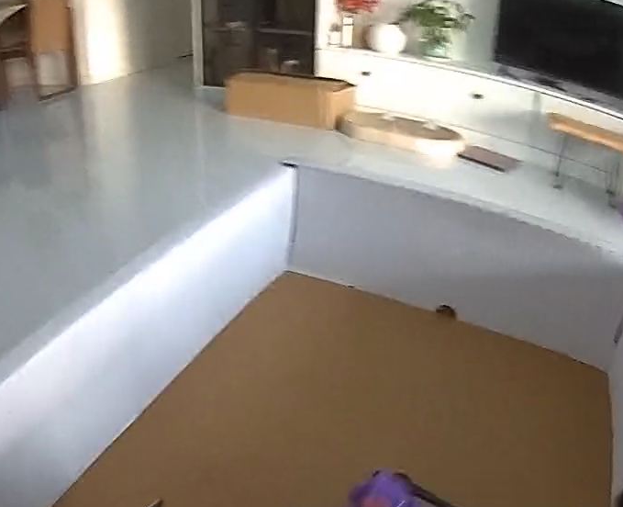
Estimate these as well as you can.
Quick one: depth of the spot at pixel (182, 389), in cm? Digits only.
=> 34.9
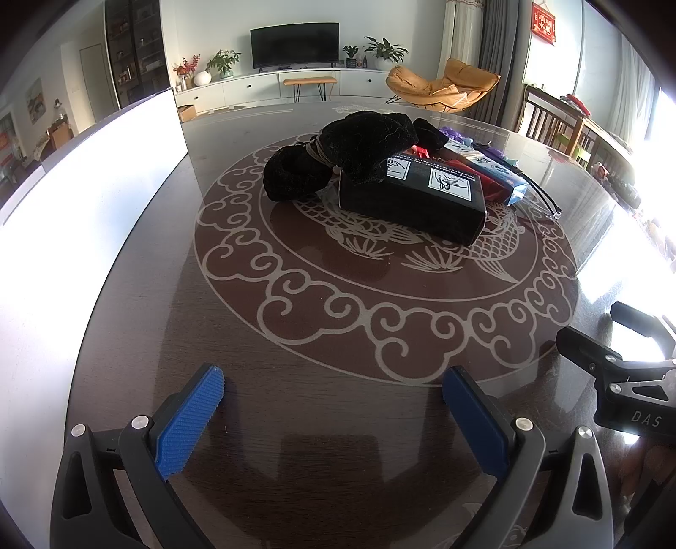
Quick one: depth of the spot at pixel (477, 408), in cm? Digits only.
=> 7.6
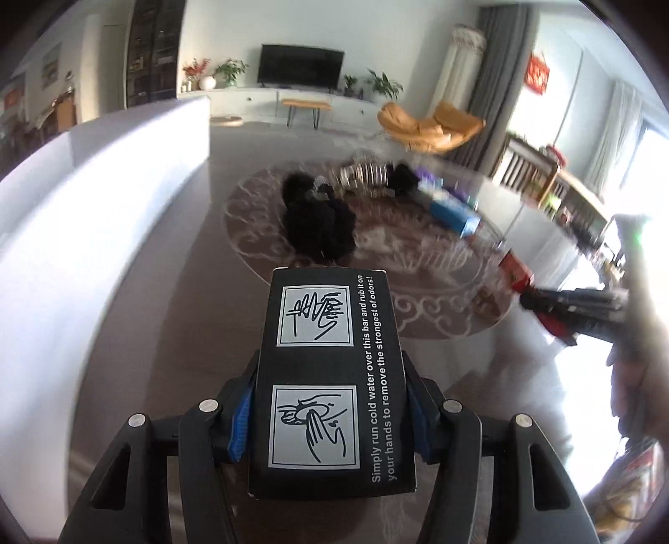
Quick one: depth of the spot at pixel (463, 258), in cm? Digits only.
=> 25.4
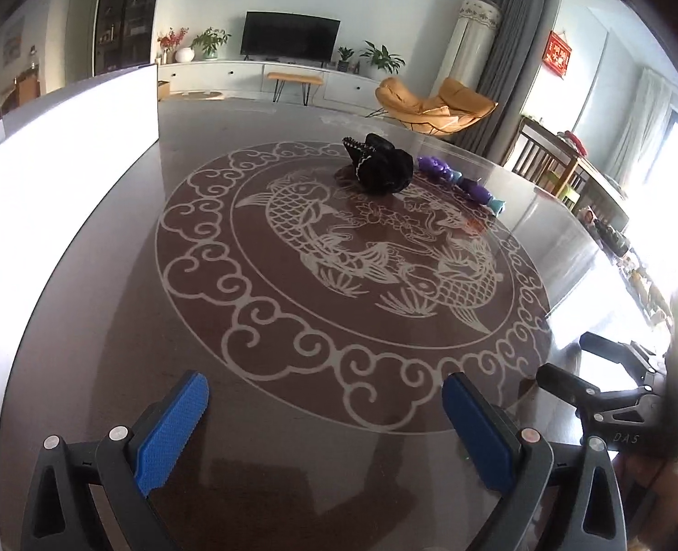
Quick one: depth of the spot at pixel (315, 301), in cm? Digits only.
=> 15.9
